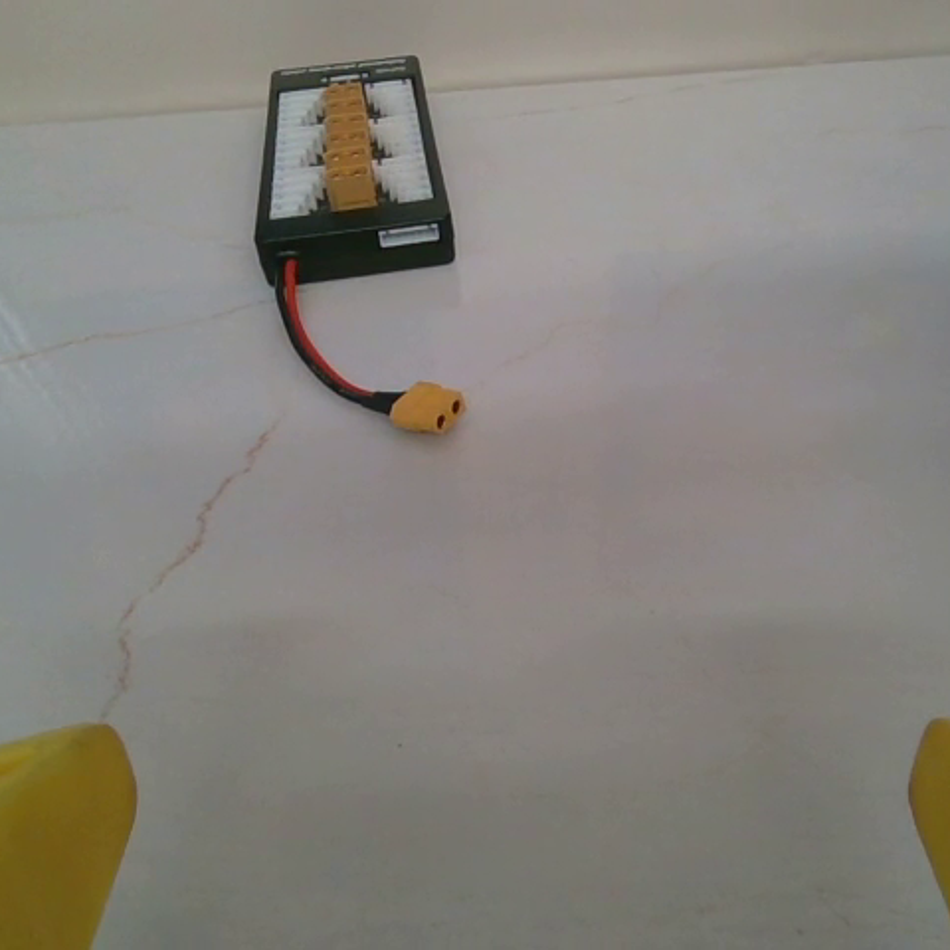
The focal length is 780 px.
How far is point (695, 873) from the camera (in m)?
0.14
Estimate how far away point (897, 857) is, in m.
0.14
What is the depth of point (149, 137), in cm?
35.3
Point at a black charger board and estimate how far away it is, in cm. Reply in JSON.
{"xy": [351, 169], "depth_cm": 27.5}
